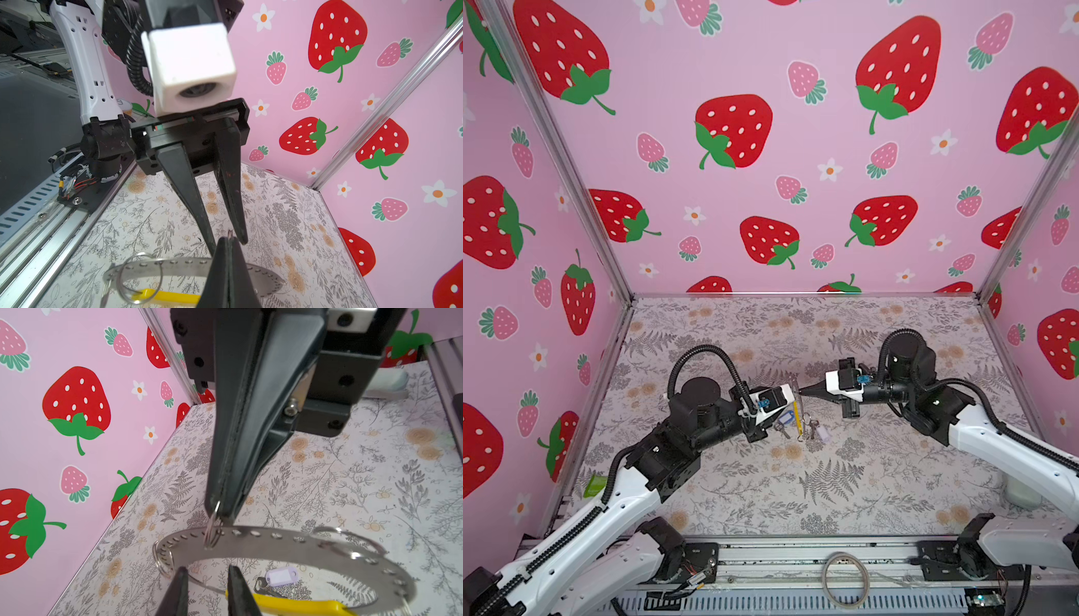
1. State whether the lilac-tagged key at (280, 576) appears left or right of the gripper. Tell me briefly.
Relative to the end effector, the lilac-tagged key at (280, 576) falls on the right.
2. How far does the lilac-tagged key at (280, 576) lie from the point of view of this shot in mm? Tell me briefly.
Measured from the camera, the lilac-tagged key at (280, 576) is 325mm away.
